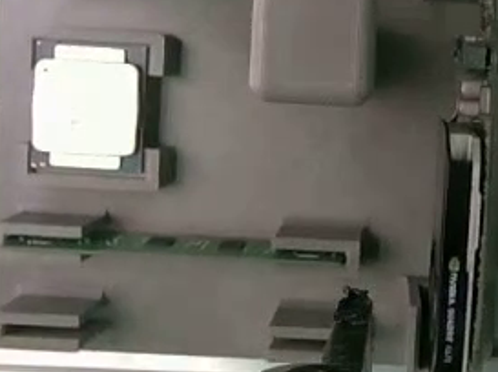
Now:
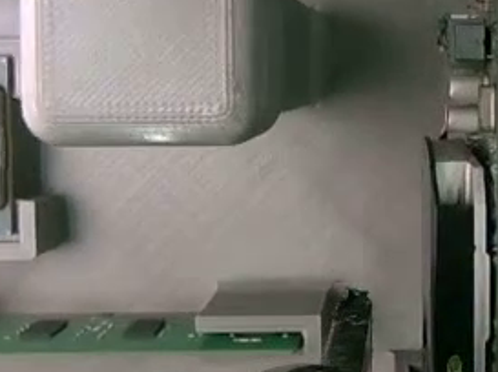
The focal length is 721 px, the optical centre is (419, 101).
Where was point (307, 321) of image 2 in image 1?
[350, 245]
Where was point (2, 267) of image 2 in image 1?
[132, 195]
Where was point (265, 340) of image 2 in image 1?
[319, 256]
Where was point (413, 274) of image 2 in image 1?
[424, 221]
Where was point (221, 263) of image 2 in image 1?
[286, 204]
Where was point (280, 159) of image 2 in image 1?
[333, 131]
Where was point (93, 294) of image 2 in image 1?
[192, 221]
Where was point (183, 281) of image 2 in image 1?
[257, 216]
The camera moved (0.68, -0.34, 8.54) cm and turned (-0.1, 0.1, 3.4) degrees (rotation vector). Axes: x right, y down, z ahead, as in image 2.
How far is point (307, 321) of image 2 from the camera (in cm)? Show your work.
Match in image 1: (350, 245)
Lens distortion: small
With the camera's turn undone = (350, 245) rotated by (0.1, -0.1, -3.4) degrees = (357, 248)
Parallax in y = 248 − 321 = -73 px
Pixels from centre = 248 − 101 = 147 px
Depth = (focal length × move down − pixels from centre × move ahead) ÷ parallax = (721 × (-0.34) − 147 × 8.54) ÷ (-73) = (-245.14 − 1255.38) ÷ (-73) = -1500.52 ÷ (-73) = 20.6 cm
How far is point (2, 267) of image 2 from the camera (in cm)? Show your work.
Match in image 1: (132, 195)
Lens distortion: too large to triangulate
Depth ≈ 22.2 cm
